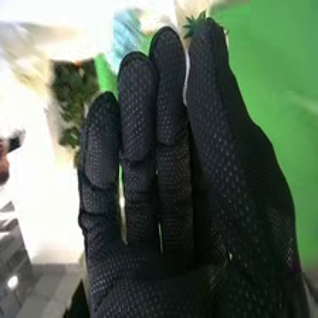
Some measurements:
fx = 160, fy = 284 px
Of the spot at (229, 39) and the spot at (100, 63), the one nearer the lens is the spot at (229, 39).
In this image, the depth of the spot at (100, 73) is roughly 1.211 meters.
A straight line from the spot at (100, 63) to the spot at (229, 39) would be 0.889 meters long.
